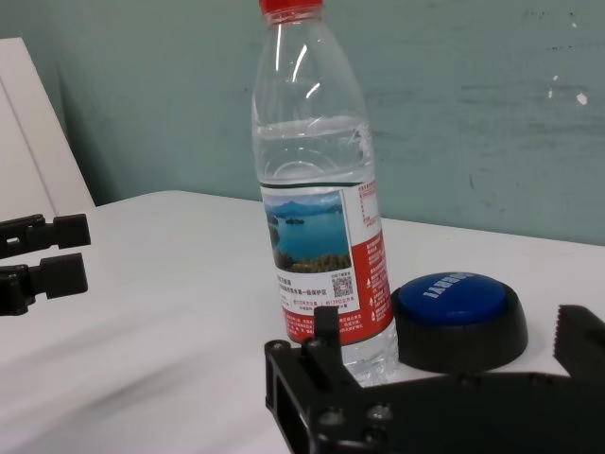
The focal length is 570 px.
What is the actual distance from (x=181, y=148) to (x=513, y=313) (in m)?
0.750

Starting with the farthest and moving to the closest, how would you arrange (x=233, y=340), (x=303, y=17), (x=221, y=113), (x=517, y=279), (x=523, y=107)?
(x=221, y=113) > (x=523, y=107) > (x=517, y=279) > (x=233, y=340) > (x=303, y=17)

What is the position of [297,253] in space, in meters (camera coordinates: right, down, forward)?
(-0.007, 0.009, 0.296)

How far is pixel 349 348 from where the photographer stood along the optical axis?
30.7cm

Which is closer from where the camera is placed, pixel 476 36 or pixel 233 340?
pixel 233 340

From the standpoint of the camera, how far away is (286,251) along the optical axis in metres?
0.299

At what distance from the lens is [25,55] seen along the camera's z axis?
1138 millimetres

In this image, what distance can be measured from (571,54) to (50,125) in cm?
102.0

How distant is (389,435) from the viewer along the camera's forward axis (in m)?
0.100

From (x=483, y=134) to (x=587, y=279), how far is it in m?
0.175

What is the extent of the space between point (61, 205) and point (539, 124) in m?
0.968

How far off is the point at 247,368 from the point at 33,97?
3.262 ft

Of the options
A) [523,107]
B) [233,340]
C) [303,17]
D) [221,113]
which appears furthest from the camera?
[221,113]

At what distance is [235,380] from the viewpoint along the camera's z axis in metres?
0.364

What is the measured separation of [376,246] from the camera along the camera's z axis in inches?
12.07

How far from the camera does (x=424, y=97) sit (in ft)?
1.896

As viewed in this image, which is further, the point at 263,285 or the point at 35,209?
the point at 35,209

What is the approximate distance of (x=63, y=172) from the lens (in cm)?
117.6

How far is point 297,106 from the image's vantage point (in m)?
0.283

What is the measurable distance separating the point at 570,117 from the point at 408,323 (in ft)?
0.847

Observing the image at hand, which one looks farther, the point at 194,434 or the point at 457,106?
the point at 457,106

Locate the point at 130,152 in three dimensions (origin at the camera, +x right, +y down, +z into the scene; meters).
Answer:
(-0.355, -0.163, 1.136)

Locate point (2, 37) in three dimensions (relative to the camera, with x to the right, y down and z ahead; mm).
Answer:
(-773, -496, 1443)
